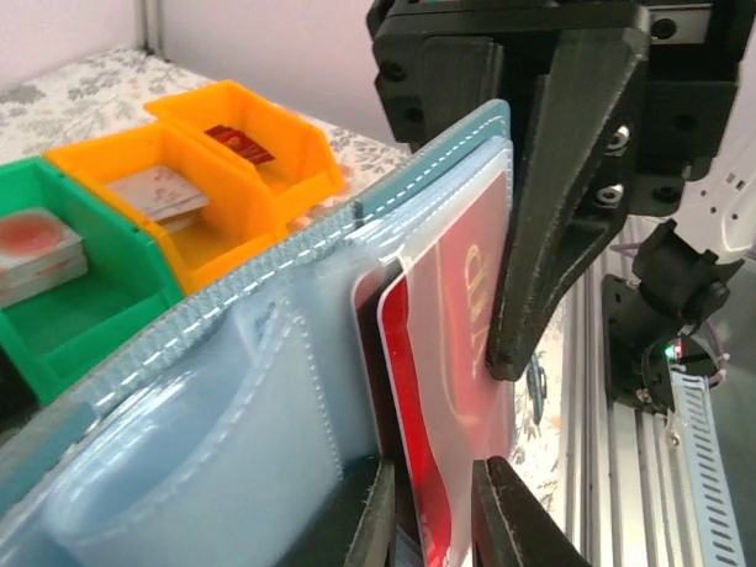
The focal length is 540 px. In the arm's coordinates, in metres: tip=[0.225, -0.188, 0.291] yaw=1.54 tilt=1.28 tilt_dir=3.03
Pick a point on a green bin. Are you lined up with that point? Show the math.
Green bin: at (69, 308)
Spot straight below the gripper: (436, 487)
Offset right in the picture ~ -0.235 m
Offset up in the picture ~ 0.262 m
Picture right, in the arm's axes = (cos(yaw), sin(yaw)) = (cos(1.54), sin(1.54)) = (0.031, 1.000)
Picture up, in the arm's axes = (-sin(yaw), cos(yaw)) = (-1.000, 0.031)
Move = offset right * picture right + offset up * picture up = -0.235 * (0.031, 1.000) + 0.262 * (-1.000, 0.031) = (-0.269, -0.227) m
Target = tip + move = (0.225, -0.188) + (-0.269, -0.227) = (-0.044, -0.415) m
Distance to move = sqrt((-0.269)**2 + (-0.227)**2) = 0.352 m
Lined up (within 0.02 m)? 0.352 >= 0.02, so no
